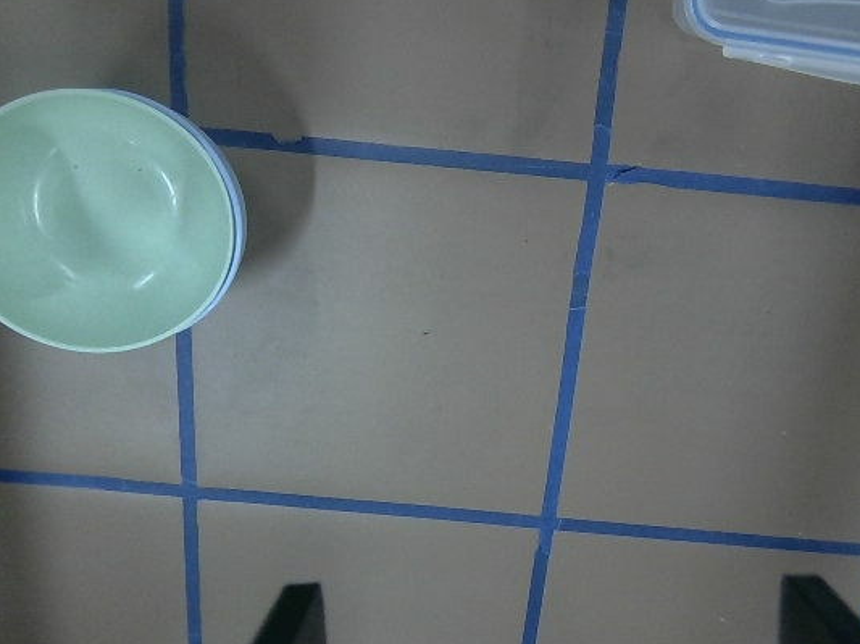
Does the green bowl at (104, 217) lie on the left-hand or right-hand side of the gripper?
left

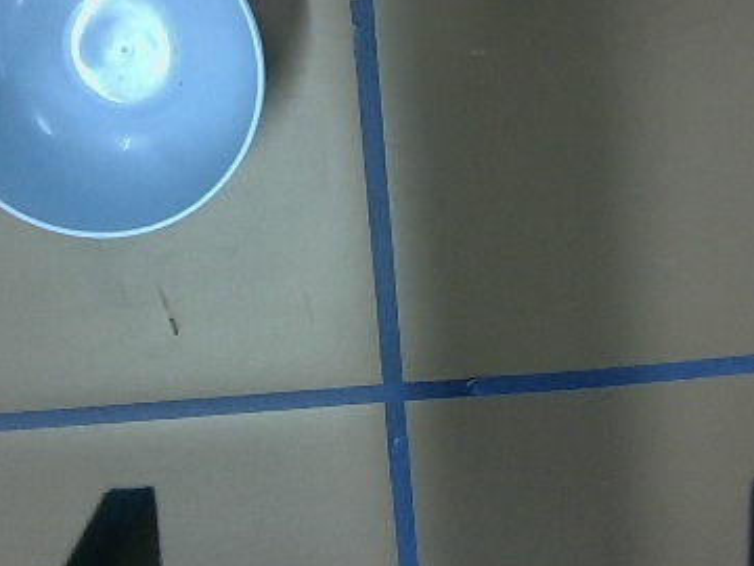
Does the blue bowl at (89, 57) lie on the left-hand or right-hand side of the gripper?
left

